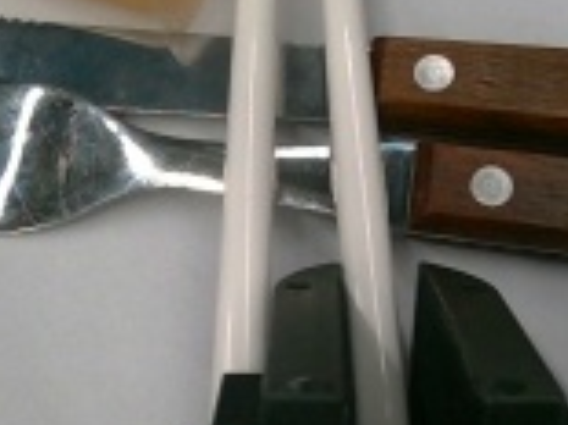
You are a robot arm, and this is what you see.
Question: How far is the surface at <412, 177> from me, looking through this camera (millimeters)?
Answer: 107

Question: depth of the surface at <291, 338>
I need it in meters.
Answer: 0.083

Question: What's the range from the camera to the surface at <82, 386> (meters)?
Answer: 0.110

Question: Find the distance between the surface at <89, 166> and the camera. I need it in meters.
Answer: 0.120

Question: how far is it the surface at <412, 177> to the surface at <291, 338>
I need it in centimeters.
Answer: 3.5

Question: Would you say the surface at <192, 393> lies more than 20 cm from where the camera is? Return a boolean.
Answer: False

